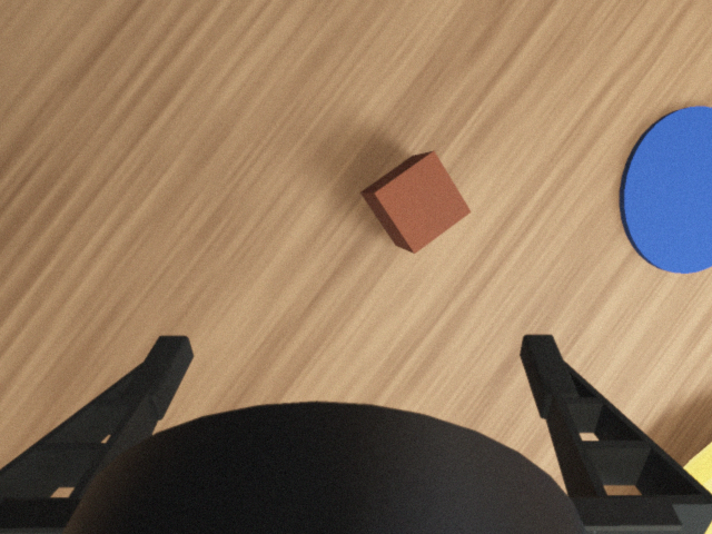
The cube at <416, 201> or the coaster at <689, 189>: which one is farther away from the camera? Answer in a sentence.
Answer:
Comparing the coaster at <689, 189> and the cube at <416, 201>, the more distant object is the coaster.
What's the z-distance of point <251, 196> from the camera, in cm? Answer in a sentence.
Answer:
Point <251, 196> appears at a camera distance of 21.5 centimeters.
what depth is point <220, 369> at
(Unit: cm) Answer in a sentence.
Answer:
Measured from the camera, point <220, 369> is 22.4 centimeters away.
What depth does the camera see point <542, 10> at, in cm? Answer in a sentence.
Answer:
Point <542, 10> appears at a camera distance of 22.6 centimeters.
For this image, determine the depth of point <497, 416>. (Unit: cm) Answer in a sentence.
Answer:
The scene depth at point <497, 416> is 25.5 centimeters.
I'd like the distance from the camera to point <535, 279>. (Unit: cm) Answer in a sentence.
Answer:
The camera's distance to point <535, 279> comes out to 24.7 centimeters.
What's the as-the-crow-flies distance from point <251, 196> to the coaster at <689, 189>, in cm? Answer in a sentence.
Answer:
The actual distance between point <251, 196> and the coaster at <689, 189> is close to 22.7 centimeters.
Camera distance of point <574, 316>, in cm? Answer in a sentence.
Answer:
In this image, the depth of point <574, 316> is roughly 25.4 centimeters.
